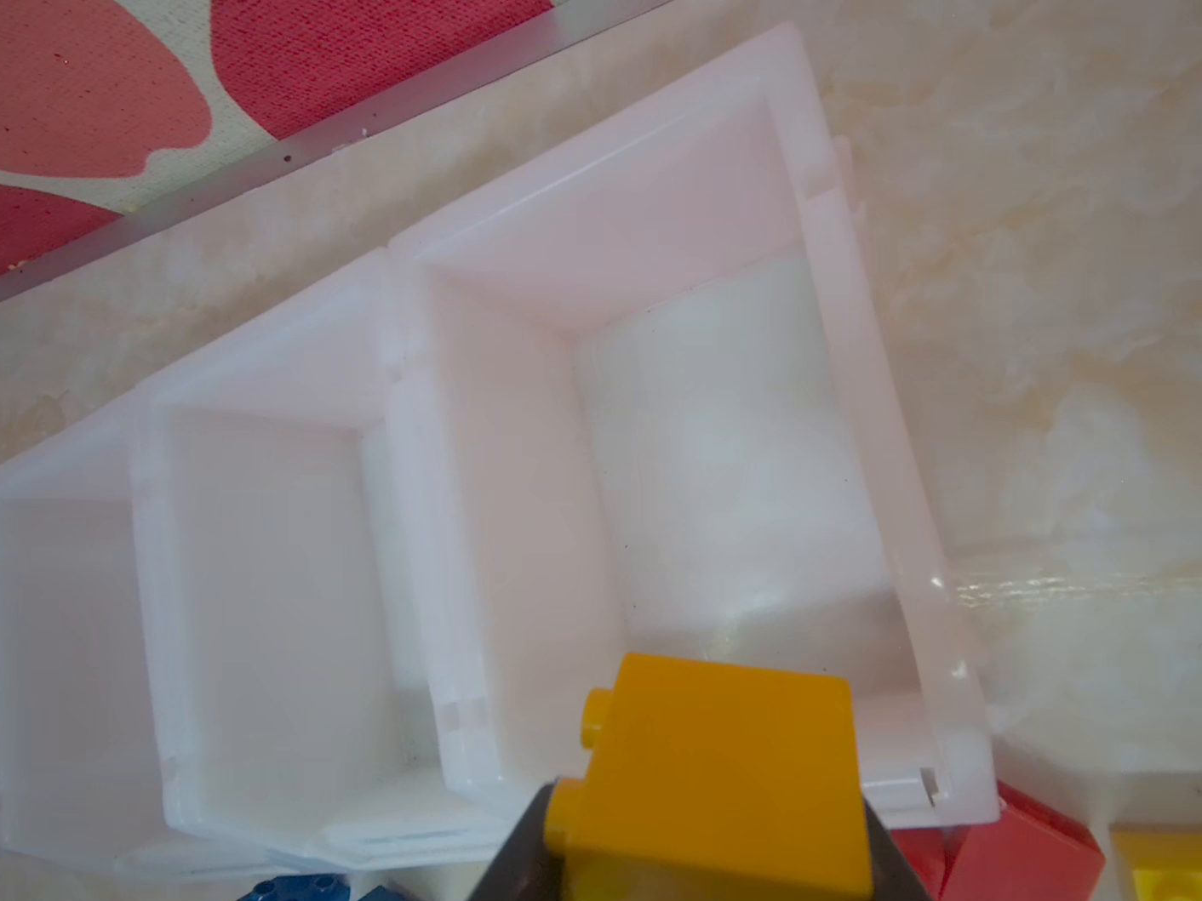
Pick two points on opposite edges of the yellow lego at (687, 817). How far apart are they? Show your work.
Physical size: about 4.1 cm
Edges: (554, 792), (868, 851)
Apparent size = sqrt((868 - 554)^2 + (851 - 792)^2) = 319 px
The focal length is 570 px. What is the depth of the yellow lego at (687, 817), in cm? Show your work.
Depth = focal length * physical size / apparent size = 570 * 4.1 / 319 = 7.3 cm
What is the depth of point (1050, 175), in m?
0.175
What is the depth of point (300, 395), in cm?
21.4
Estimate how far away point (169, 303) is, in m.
0.330
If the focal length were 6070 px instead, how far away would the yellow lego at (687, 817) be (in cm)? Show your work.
Depth = focal length * physical size / apparent size = 6070 * 4.1 / 319 = 78.0 cm
